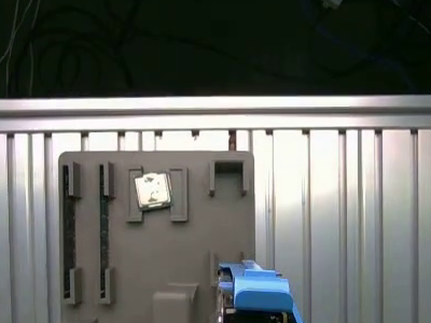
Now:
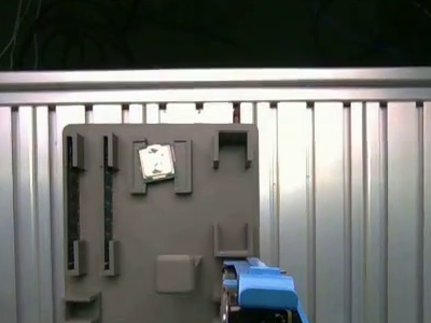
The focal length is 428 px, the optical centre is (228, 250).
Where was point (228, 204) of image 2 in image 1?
[224, 231]
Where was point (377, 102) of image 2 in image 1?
[372, 130]
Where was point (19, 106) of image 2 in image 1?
[15, 133]
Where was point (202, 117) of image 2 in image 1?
[198, 145]
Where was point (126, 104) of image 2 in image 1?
[122, 132]
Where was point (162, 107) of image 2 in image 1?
[158, 134]
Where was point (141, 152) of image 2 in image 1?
[137, 180]
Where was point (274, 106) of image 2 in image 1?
[270, 133]
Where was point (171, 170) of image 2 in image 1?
[167, 199]
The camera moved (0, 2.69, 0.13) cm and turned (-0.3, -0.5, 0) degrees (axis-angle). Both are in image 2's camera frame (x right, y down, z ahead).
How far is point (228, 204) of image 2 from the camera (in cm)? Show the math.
In image 1: (224, 231)
Lens distortion: small
Corrected for the turn = (224, 231) rotated by (0.3, 0.5, 0) degrees = (228, 229)
Parallax in y = 229 − 204 = 25 px
Pixels from centre = 229 − 250 = -21 px
Depth = (focal length × move down − pixels from centre × move ahead) ÷ parallax = (428 × 2.69 − (-21) × 0.13) ÷ 25 = (1151.32 − (-2.73)) ÷ 25 = 1154.05 ÷ 25 = 46.2 cm
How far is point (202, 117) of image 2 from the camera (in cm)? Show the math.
In image 1: (198, 145)
Lens distortion: small
Corrected for the turn = (198, 145) rotated by (0.3, 0.5, 0) degrees = (202, 143)
Parallax in y = 143 − 117 = 26 px
Pixels from centre = 143 − 250 = -107 px
Depth = (focal length × move down − pixels from centre × move ahead) ÷ parallax = (428 × 2.69 − (-107) × 0.13) ÷ 26 = (1151.32 − (-13.91)) ÷ 26 = 1165.23 ÷ 26 = 44.8 cm
